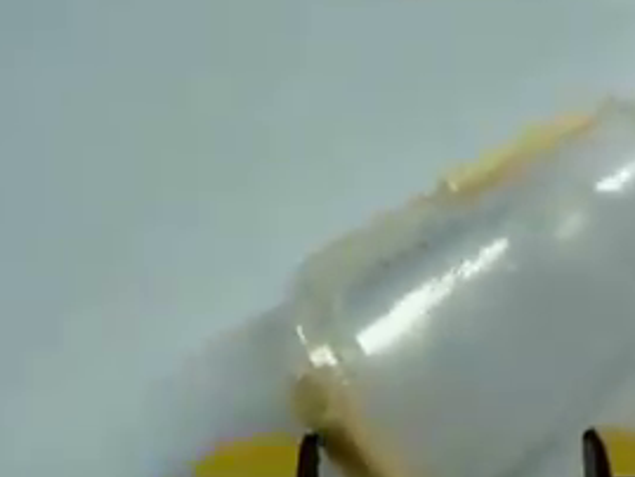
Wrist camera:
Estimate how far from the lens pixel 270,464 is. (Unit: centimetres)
Roughly 9.5 centimetres.
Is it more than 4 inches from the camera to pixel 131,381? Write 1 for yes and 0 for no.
1
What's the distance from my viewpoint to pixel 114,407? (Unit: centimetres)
Roughly 16.8 centimetres.
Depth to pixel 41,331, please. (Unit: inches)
Roughly 6.8 inches.
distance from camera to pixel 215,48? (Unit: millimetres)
Roughly 227 millimetres.
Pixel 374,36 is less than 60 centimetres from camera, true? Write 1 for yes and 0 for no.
1
